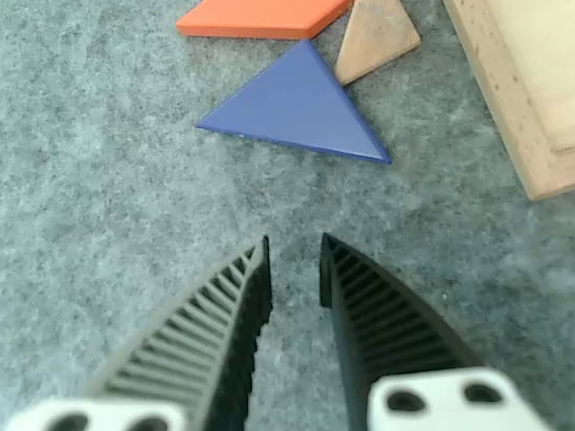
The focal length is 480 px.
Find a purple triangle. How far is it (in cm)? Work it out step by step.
Position in the image: (295, 113)
Edges: (292, 145), (312, 44)
Apparent span = sqrt((312 - 292)^2 + (145 - 44)^2) = 103 px
Real span: about 3.3 cm
Distance from the camera = focal length * real span / apparent span = 480 * 3.3 / 103 = 15.4 cm
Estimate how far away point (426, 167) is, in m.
0.154
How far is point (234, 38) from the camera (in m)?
0.176
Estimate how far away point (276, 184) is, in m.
0.161
